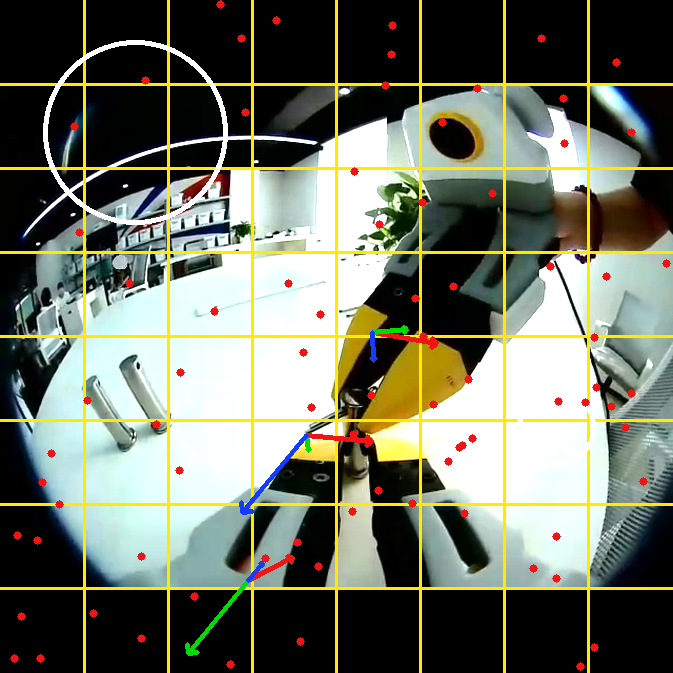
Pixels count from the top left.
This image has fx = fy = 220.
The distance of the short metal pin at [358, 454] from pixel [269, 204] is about five hundred eighty-six centimetres.
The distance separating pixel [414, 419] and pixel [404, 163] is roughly three hundred eight centimetres.
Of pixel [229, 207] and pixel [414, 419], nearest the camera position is pixel [414, 419].
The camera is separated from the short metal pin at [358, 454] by eleven centimetres.
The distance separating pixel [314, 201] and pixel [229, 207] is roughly two hundred five centimetres.
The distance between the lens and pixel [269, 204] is four hundred forty-five centimetres.
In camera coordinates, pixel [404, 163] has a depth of two hundred eleven centimetres.
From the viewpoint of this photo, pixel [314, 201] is three hundred seventy-eight centimetres away.
